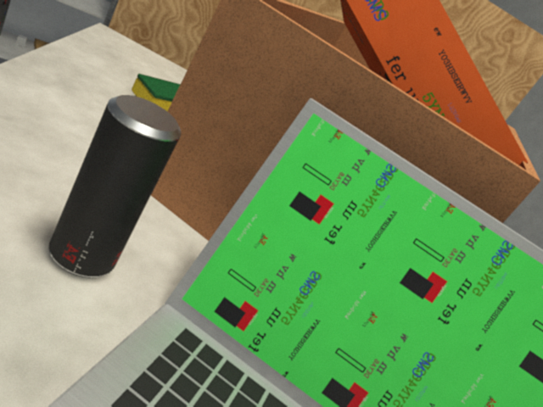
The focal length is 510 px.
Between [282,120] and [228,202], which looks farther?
[228,202]

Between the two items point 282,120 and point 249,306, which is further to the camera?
point 282,120

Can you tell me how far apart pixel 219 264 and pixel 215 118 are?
0.156m

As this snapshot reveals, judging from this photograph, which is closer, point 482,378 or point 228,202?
point 482,378

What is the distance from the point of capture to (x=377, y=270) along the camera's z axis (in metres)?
0.378

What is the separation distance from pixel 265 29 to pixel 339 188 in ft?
0.527

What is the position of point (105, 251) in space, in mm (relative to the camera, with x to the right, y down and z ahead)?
(-121, 35, 370)

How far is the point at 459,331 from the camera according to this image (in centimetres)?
37.0

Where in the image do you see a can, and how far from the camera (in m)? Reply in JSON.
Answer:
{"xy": [113, 185], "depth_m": 0.340}

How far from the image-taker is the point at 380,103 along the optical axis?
16.58 inches

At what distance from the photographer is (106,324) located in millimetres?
356

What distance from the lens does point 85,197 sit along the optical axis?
13.70 inches

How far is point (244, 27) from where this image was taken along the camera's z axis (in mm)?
449

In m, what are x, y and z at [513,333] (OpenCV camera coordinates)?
(0.169, 0.091, 0.367)

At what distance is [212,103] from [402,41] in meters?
0.177

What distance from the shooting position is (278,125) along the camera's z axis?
0.458m

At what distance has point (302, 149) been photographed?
390 millimetres

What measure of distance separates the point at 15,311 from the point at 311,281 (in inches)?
8.01
